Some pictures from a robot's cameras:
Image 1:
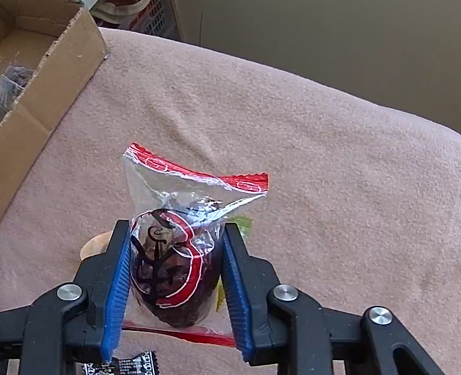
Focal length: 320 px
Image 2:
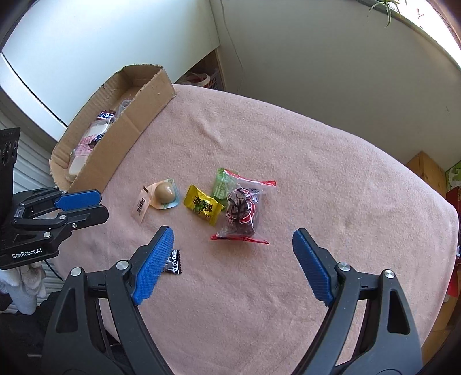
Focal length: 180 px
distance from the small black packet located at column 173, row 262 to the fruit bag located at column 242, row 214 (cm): 9.7
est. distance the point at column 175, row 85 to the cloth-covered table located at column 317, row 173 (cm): 29.2
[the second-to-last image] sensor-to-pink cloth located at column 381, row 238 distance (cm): 20.8
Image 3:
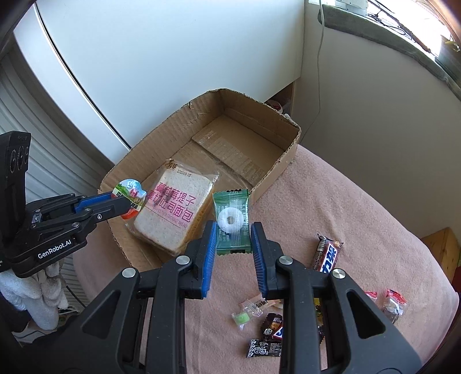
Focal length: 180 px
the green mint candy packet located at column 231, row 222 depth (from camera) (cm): 11.8
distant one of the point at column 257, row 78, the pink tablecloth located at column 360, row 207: point at column 257, row 78
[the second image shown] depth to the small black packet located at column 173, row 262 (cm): 17.4
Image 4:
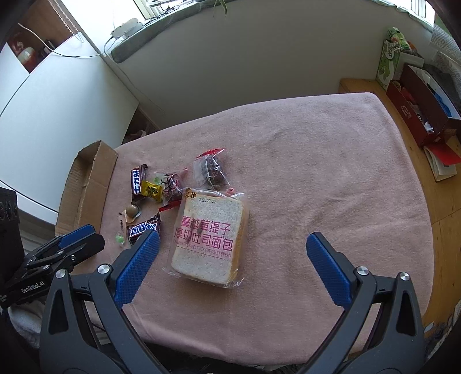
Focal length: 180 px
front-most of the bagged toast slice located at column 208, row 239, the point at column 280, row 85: bagged toast slice located at column 208, row 239
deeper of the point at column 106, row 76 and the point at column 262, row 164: point at column 106, row 76
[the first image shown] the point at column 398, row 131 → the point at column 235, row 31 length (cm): 62.4
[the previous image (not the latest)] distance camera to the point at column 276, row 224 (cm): 21.6
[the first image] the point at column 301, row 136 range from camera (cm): 23.4
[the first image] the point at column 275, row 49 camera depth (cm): 74.4
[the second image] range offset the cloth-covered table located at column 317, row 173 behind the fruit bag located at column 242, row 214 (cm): 3.6
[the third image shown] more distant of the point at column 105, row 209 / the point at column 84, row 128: point at column 84, row 128
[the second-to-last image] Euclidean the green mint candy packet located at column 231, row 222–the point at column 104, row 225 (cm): 26.5
